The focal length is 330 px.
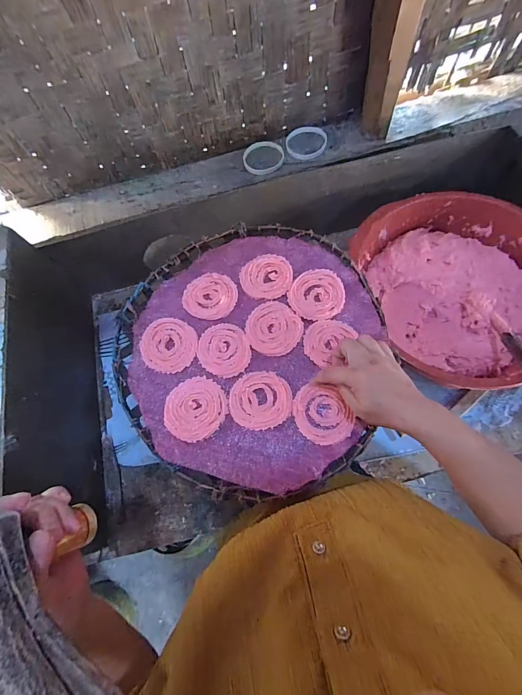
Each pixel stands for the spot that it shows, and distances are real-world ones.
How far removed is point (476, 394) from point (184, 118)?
77.1 cm

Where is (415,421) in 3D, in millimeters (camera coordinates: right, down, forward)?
(161, 77, 343)

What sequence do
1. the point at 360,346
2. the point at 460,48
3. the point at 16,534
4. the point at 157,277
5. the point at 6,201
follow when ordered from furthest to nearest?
the point at 6,201 → the point at 460,48 → the point at 157,277 → the point at 360,346 → the point at 16,534

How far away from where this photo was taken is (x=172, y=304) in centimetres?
49.8

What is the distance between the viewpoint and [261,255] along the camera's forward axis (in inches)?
19.88

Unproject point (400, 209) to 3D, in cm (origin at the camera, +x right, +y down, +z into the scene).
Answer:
(26.0, -25.6, 61.3)

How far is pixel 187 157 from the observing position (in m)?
0.74

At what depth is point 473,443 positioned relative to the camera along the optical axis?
334 mm

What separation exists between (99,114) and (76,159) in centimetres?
12.0

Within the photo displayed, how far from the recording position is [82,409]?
654 millimetres

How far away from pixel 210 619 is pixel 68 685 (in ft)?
0.35

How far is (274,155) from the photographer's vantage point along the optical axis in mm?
720

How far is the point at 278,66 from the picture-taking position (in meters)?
0.61

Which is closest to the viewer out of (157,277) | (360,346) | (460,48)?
(360,346)

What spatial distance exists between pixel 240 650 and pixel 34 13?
783 millimetres

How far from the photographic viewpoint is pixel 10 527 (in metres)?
0.21

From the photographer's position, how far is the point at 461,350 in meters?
0.55

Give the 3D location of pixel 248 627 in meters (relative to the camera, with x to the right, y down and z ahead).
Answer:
(-0.009, 0.211, 0.248)

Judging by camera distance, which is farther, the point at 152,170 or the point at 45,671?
the point at 152,170

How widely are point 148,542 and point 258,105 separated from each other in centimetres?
87.3

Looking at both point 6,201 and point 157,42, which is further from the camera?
point 6,201

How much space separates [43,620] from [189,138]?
78.7 centimetres

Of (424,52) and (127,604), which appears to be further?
(127,604)
